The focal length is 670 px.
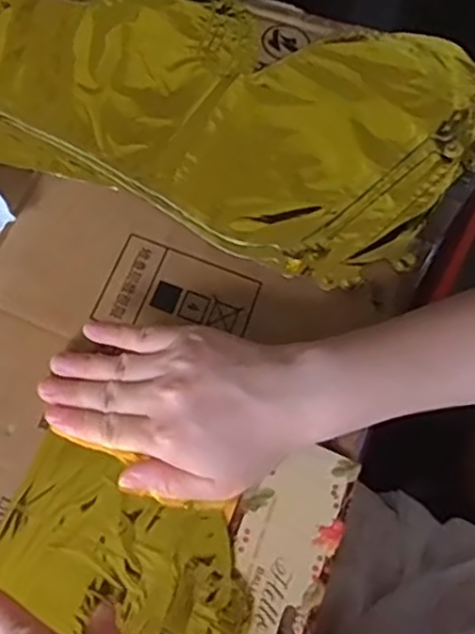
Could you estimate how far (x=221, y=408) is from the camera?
1.161 ft

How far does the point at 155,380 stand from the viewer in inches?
14.31

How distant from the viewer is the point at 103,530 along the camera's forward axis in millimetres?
360

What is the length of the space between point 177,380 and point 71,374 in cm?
6.8

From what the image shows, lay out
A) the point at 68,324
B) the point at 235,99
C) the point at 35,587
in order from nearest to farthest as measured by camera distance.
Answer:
the point at 35,587
the point at 68,324
the point at 235,99

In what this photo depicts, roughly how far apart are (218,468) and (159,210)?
176 mm

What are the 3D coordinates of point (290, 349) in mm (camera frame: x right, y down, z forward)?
(27, 17, 376)

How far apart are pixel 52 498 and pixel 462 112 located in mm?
399

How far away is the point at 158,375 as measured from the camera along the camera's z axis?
0.364 meters

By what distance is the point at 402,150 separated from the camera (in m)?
0.498

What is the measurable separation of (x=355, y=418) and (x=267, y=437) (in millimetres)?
48

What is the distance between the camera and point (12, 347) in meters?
0.392

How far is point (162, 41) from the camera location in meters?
0.499

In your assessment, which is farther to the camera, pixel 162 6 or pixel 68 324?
pixel 162 6

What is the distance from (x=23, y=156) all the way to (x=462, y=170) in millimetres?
314

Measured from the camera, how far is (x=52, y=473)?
1.217 feet

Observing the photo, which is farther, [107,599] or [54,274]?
[54,274]

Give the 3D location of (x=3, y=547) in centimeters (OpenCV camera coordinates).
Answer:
(-12.3, 12.0, 35.1)

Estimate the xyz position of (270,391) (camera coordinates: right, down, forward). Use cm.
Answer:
(1.6, 3.7, 35.8)

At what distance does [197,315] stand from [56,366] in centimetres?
9.3

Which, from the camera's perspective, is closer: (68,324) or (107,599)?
(107,599)

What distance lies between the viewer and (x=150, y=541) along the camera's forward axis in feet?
1.188

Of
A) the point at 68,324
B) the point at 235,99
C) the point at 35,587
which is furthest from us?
the point at 235,99
